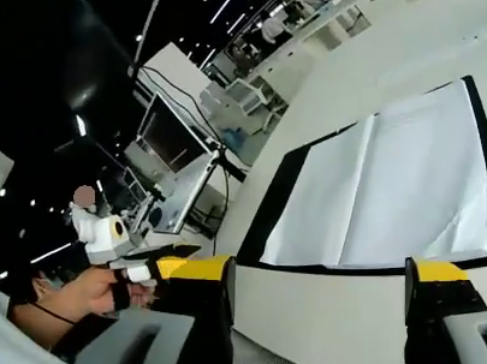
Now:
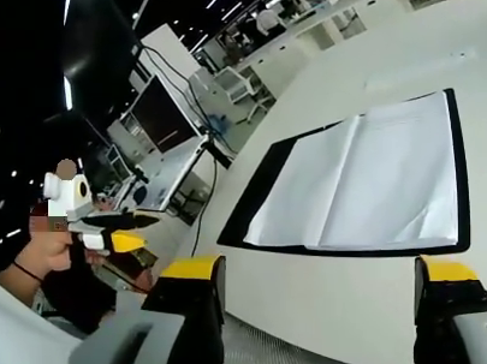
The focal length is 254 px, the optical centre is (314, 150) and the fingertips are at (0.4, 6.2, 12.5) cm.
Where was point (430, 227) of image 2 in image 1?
[463, 237]
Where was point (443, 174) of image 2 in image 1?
[472, 174]
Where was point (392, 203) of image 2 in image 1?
[418, 212]
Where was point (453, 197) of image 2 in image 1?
out of view
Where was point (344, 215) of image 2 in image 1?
[365, 228]
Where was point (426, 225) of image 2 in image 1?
[459, 235]
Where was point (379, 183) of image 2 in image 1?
[400, 188]
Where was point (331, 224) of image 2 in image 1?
[352, 239]
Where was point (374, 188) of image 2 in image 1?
[395, 194]
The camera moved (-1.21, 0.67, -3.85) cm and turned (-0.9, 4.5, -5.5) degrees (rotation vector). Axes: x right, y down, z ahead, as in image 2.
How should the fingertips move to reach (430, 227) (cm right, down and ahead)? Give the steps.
In image 1: (463, 237)
Lens distortion: too large to triangulate
Depth by eye ≈ 25.5 cm
Right of the camera ≈ 13.0 cm
Down from the camera ≈ 8.6 cm
From the fingertips = (right, down, depth) − fingertips = (13.0, 8.6, 25.5) − (0.4, 6.2, 12.5) = (12.6, 2.4, 13.0) cm
Between the fingers? no
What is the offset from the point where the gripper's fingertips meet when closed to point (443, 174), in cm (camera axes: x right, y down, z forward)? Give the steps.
In image 1: (472, 174)
Lens distortion: too large to triangulate
Depth by eye ≈ 29.6 cm
Right of the camera ≈ 16.5 cm
Down from the camera ≈ 3.1 cm
From the fingertips = (right, down, depth) − fingertips = (16.5, 3.1, 29.6) − (0.4, 6.2, 12.5) = (16.1, -3.1, 17.1) cm
Between the fingers? no
